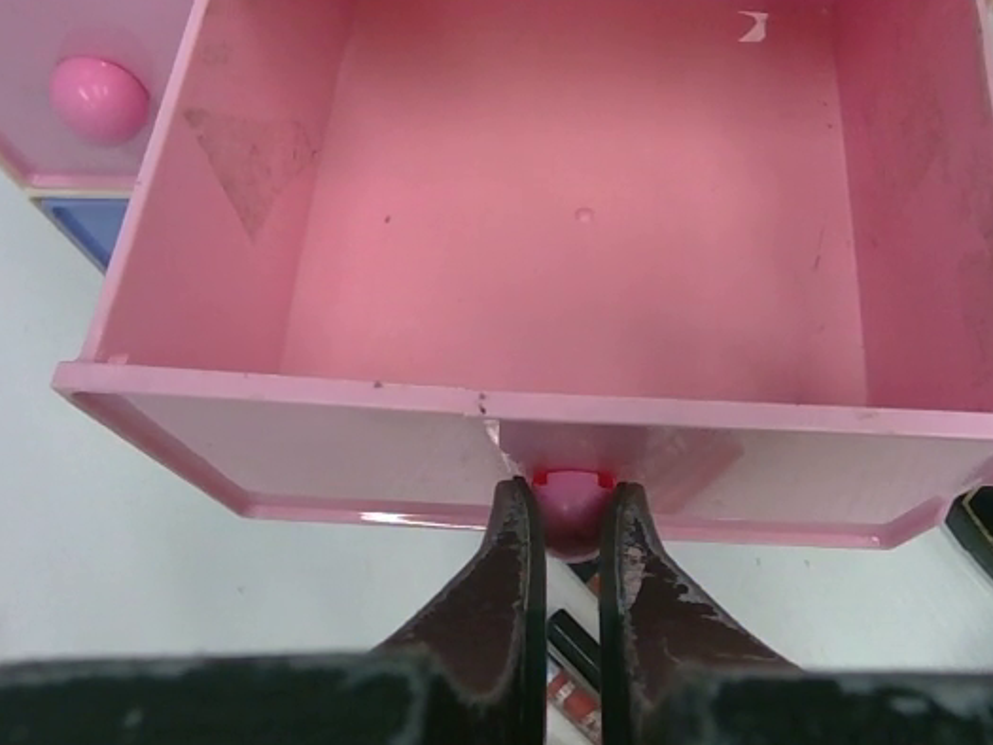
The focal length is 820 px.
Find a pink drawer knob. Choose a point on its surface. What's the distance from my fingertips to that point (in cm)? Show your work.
Where the fingertips would meet: pixel (581, 500), depth ≈ 14.9 cm
Pink drawer knob: pixel (97, 93), depth ≈ 17.4 cm
Forward = object depth − fingertip depth = 17.4 − 14.9 = 2.5 cm
Right of the fingertips ≈ -10.4 cm
Down from the fingertips ≈ -8.4 cm
Distance = √(forward² + right² + down²) = √(2.5² + (-10.4)² + (-8.4)²) = 13.6 cm
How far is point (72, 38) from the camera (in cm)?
16.9
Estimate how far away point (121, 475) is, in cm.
34.9
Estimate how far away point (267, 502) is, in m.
0.164
